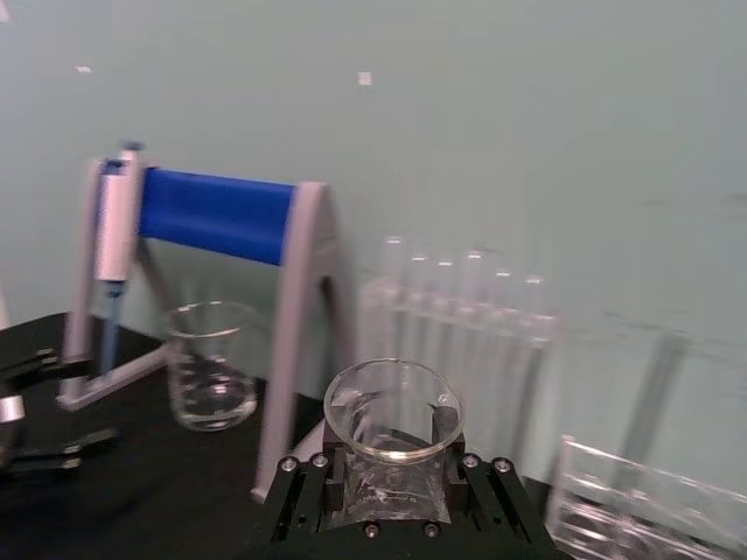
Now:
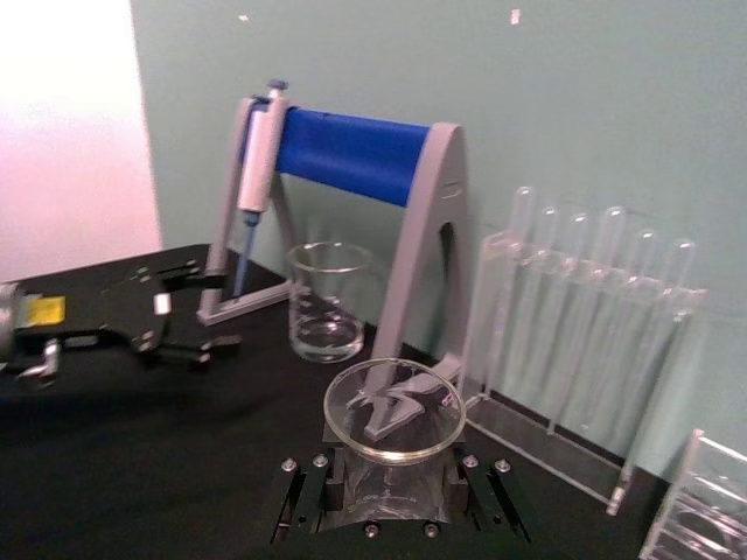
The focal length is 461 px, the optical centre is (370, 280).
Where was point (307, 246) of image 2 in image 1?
[184, 309]
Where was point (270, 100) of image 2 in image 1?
[124, 163]
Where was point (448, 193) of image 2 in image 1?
[323, 248]
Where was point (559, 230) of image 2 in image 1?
[429, 274]
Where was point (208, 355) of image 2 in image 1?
[77, 459]
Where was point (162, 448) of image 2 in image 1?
out of view
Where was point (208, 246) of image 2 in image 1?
[64, 318]
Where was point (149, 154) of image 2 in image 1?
out of view
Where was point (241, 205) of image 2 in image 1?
[101, 275]
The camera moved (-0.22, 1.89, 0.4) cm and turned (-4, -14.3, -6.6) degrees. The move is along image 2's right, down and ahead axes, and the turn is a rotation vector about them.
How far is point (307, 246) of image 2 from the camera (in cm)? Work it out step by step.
In image 1: (184, 309)
Lens distortion: small
With the camera's turn undone = (184, 309) rotated by (4, 14.3, 6.6) degrees = (308, 262)
Parallax in y = 262 − 246 = 16 px
Pixels from centre = 262 − 280 = -18 px
Depth = (focal length × move down − pixels from centre × move ahead) / parallax = (461 × 1.89 − (-18) × 0.4) / 16 = (871.29 − (-7.2)) / 16 = 878.49 / 16 = 54.9 cm
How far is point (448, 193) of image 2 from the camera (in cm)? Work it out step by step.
In image 1: (323, 248)
Lens distortion: small
With the camera's turn undone = (323, 248) rotated by (4, 14.3, 6.6) degrees = (445, 216)
Parallax in y = 216 − 193 = 23 px
Pixels from centre = 216 − 280 = -64 px
Depth = (focal length × move down − pixels from centre × move ahead) / parallax = (461 × 1.89 − (-64) × 0.4) / 23 = (871.29 − (-25.6)) / 23 = 896.89 / 23 = 39.0 cm
